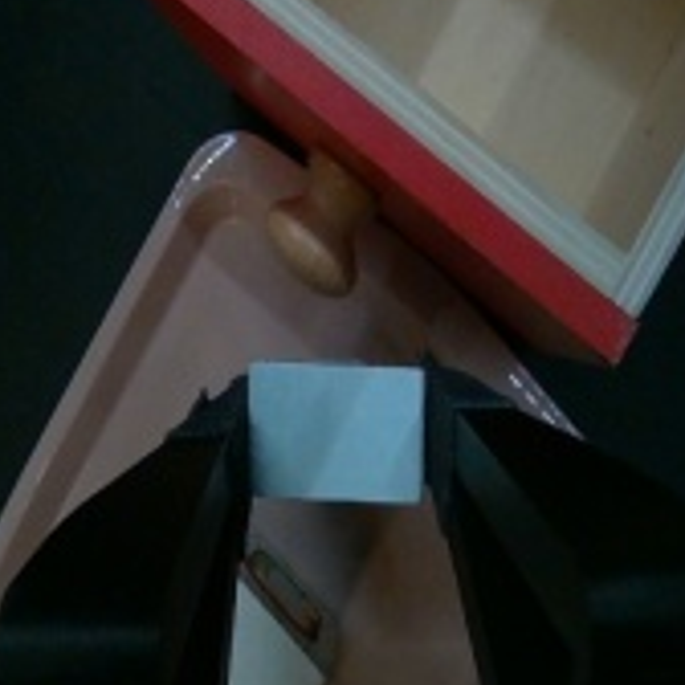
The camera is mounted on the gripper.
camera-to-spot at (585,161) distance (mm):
176
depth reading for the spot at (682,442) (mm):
181
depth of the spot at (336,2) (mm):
187
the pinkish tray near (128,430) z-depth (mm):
197
